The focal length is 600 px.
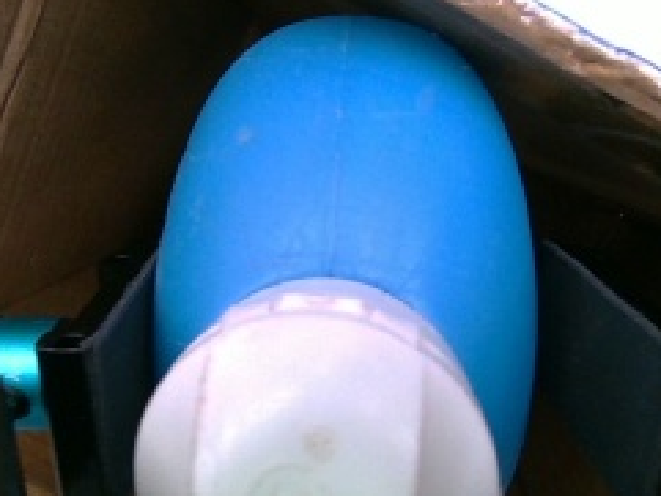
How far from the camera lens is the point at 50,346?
70 millimetres

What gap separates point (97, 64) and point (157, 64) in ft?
0.116

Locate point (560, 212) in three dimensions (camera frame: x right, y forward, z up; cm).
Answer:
(8.3, 22.1, 1.3)

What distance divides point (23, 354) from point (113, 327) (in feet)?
0.040

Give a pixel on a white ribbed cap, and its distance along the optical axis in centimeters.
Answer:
[316,448], 5.3 centimeters

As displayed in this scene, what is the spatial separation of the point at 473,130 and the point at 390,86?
0.013 m

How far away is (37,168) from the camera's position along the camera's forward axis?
11.6cm

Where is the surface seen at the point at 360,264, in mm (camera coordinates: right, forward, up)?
(4, 74, -2)

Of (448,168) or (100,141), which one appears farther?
(100,141)

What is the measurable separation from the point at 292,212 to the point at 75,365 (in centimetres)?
3.3

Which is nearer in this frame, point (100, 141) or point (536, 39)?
point (536, 39)

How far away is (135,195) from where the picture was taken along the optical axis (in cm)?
19.0

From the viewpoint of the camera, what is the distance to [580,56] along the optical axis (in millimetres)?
68

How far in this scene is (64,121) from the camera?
0.389 feet

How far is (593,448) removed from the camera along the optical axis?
8.6 centimetres

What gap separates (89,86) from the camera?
4.81 inches

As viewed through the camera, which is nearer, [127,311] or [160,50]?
[127,311]

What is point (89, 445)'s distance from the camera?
0.072m
